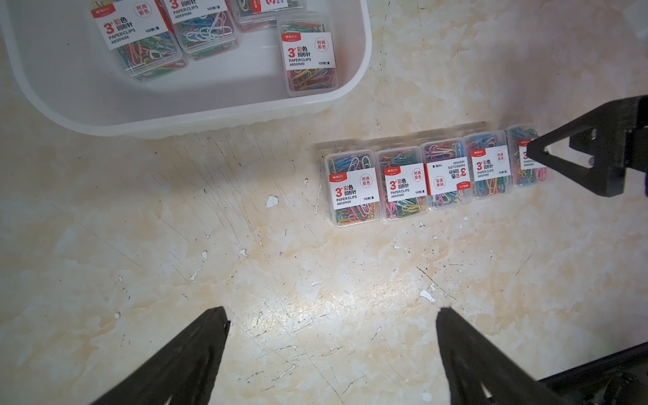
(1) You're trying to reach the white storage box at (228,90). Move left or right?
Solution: left
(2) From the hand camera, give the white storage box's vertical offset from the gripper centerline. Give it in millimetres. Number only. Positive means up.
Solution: +74
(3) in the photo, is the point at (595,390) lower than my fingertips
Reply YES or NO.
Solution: YES
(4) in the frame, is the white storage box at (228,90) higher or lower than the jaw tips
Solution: higher
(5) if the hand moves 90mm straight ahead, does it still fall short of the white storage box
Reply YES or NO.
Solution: YES
